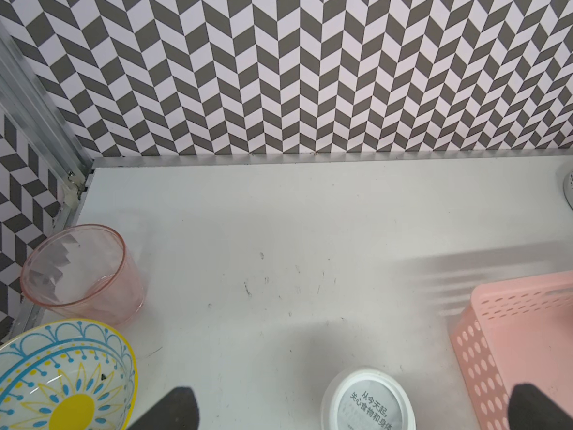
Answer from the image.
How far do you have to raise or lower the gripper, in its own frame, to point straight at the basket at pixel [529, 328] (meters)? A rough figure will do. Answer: Shift 0.20 meters down.
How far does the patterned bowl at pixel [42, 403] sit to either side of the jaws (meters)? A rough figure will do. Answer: Just about 0.24 meters to the left.
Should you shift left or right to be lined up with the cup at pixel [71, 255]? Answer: Left!
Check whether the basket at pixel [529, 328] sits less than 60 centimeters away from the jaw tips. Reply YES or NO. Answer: YES
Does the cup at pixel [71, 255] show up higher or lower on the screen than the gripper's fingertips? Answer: In the picture, the cup at pixel [71, 255] appears higher than the gripper's fingertips.
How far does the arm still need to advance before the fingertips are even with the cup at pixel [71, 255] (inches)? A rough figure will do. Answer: About 8 inches along the axis.
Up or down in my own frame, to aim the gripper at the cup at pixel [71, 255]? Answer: It's down in the gripper's frame.
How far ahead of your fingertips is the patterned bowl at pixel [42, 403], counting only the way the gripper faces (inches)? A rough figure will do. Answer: Looks like 4 inches.
